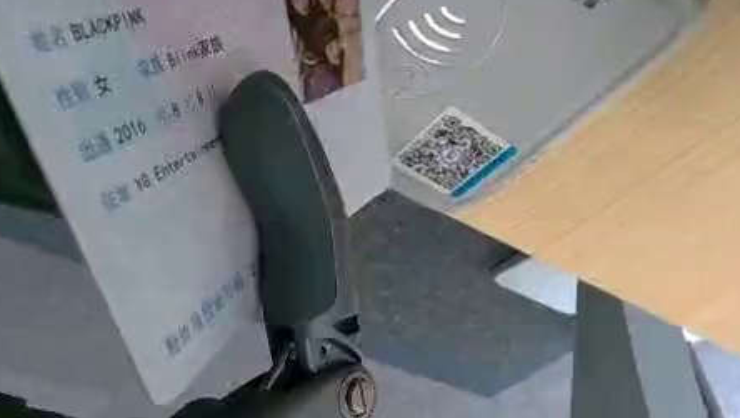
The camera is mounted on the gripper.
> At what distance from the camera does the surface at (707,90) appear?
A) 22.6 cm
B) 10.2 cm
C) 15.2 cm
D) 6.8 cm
A) 22.6 cm
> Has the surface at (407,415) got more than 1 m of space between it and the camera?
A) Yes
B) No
A) Yes
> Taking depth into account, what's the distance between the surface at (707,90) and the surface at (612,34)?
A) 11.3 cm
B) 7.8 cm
B) 7.8 cm
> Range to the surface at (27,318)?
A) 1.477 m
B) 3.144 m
A) 1.477 m
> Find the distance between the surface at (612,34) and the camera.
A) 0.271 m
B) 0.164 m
B) 0.164 m
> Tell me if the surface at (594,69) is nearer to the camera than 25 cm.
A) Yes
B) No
A) Yes
